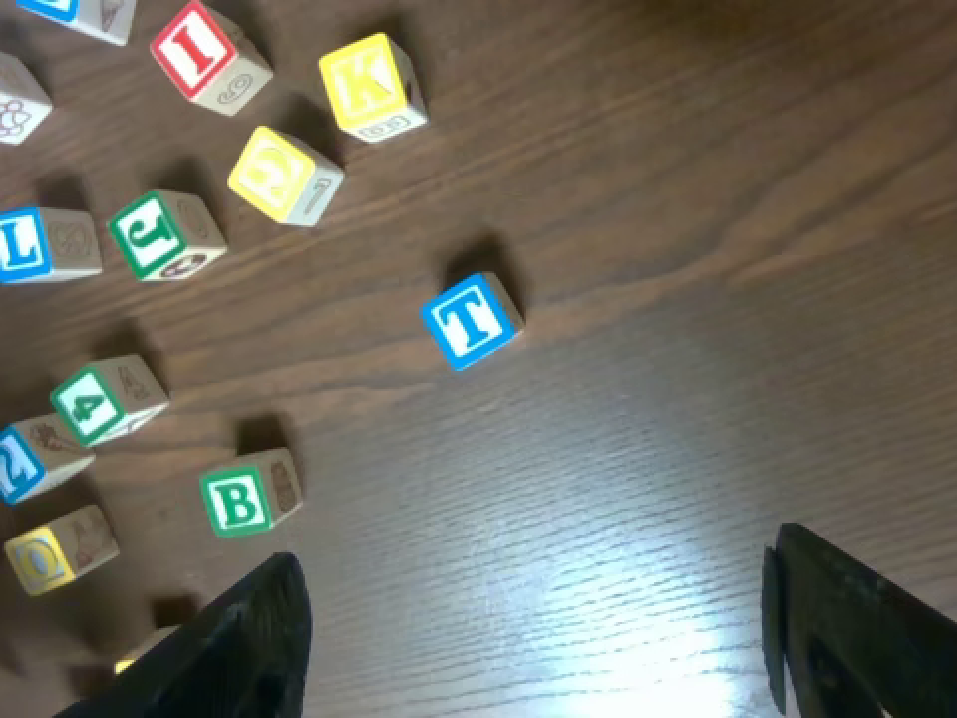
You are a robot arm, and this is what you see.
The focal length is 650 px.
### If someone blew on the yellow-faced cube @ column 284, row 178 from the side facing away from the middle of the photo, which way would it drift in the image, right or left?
Right.

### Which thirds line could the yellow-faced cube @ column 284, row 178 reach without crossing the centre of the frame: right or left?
Left.

